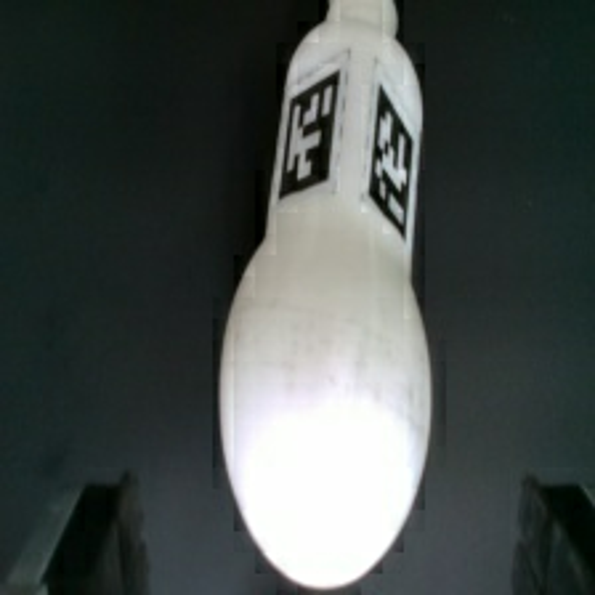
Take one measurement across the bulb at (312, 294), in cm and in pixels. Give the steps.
Actual span ~ 4.6 cm
Edge pixels: (237, 294), (413, 294)
Span in pixels = 413 - 237 = 176 px
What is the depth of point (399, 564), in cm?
15.4
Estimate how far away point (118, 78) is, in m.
0.149
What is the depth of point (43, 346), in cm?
13.9
